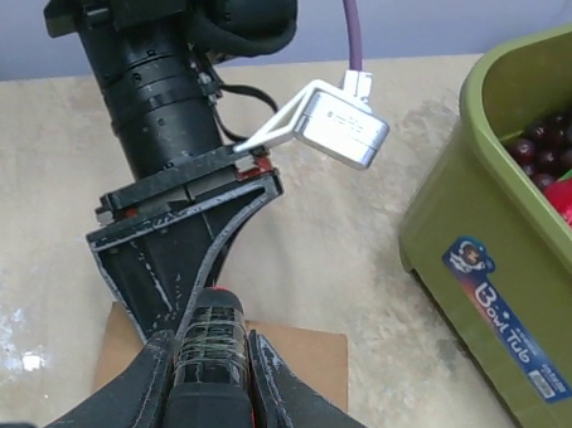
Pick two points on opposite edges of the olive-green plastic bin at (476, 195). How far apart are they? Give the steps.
Real size ≈ 24.6 cm
Edge pixels: (504, 44), (504, 400)
Apparent size = 400 - 44 = 356 px
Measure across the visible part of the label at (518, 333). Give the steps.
Real size ≈ 11.9 cm
Edge pixels: (455, 242), (563, 398)
Apparent size = sqrt((563 - 455)^2 + (398 - 242)^2) = 190 px
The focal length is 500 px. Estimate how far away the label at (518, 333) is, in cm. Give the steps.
Depth = focal length * real size / apparent size = 500 * 11.9 / 190 = 31.3 cm
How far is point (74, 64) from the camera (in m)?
0.526
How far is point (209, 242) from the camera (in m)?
0.252
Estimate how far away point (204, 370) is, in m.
0.110
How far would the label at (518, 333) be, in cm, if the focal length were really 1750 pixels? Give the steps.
Depth = focal length * real size / apparent size = 1750 * 11.9 / 190 = 109.6 cm
